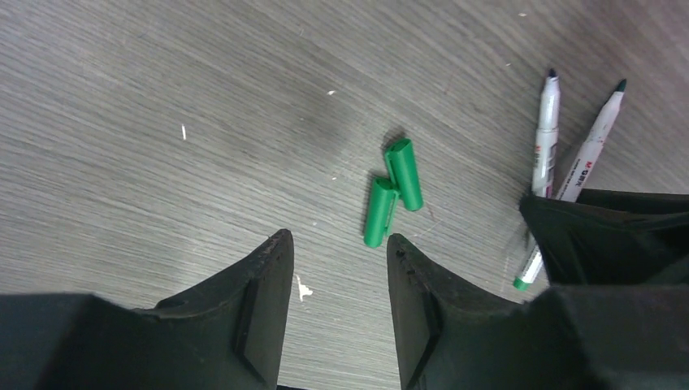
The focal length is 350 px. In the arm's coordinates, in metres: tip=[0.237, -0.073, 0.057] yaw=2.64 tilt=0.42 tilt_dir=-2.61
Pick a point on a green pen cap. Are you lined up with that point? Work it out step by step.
Green pen cap: pixel (400, 162)
Going straight down, the gripper lands at: (320, 189)
Error right in the image ≈ 0.039 m
Error up in the image ≈ 0.018 m
Image right, in the arm's axes = (cos(yaw), sin(yaw)) = (cos(2.64), sin(2.64)) = (-0.877, 0.481)
Image up, in the arm's axes = (-sin(yaw), cos(yaw)) = (-0.481, -0.877)
Move = error right × image right + error up × image up = 0.039 × (-0.877, 0.481) + 0.018 × (-0.481, -0.877) = (-0.043, 0.003) m
Target = tip + move = (0.237, -0.073) + (-0.043, 0.003) = (0.194, -0.070) m
Distance to move = √((-0.043)² + 0.003²) = 0.043 m
Lined up (within 0.02 m)? 0.043 ≥ 0.02, so no
